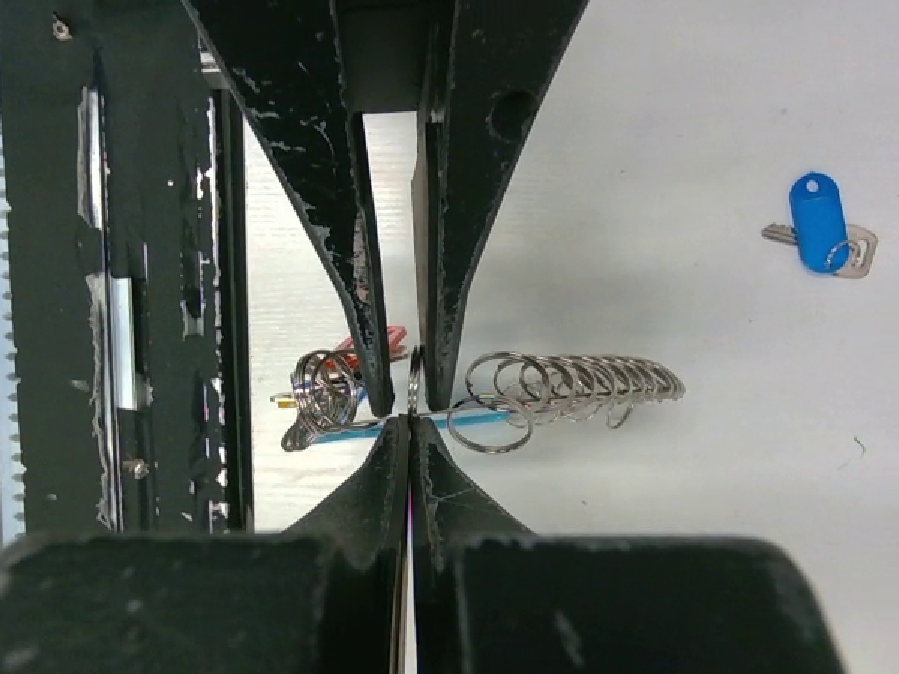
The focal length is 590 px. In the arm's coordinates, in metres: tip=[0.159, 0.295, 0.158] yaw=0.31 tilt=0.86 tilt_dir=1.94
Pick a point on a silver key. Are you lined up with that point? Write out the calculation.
Silver key: at (863, 240)
Going straight down, the gripper lands at: (430, 385)
Error right in the image ≈ 0.209 m
Error up in the image ≈ 0.073 m
Image right, in the arm's axes = (cos(yaw), sin(yaw)) = (cos(0.31), sin(0.31)) = (0.952, 0.305)
Image up, in the arm's axes = (-sin(yaw), cos(yaw)) = (-0.305, 0.952)
Move = error right * image right + error up * image up = 0.209 * (0.952, 0.305) + 0.073 * (-0.305, 0.952) = (0.177, 0.133) m
Target = tip + move = (0.159, 0.295) + (0.177, 0.133) = (0.336, 0.428) m
Distance to move = sqrt(0.177^2 + 0.133^2) = 0.221 m
Lined up (within 0.02 m)? 0.221 >= 0.02, so no
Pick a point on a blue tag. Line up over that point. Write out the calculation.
Blue tag: at (814, 195)
Going straight down, the gripper lands at: (430, 385)
Error right in the image ≈ 0.184 m
Error up in the image ≈ 0.093 m
Image right, in the arm's axes = (cos(yaw), sin(yaw)) = (cos(0.31), sin(0.31)) = (0.952, 0.305)
Image up, in the arm's axes = (-sin(yaw), cos(yaw)) = (-0.305, 0.952)
Move = error right * image right + error up * image up = 0.184 * (0.952, 0.305) + 0.093 * (-0.305, 0.952) = (0.147, 0.145) m
Target = tip + move = (0.159, 0.295) + (0.147, 0.145) = (0.306, 0.440) m
Distance to move = sqrt(0.147^2 + 0.145^2) = 0.206 m
Lined up to begin with (within 0.02 m)? 0.206 >= 0.02, so no
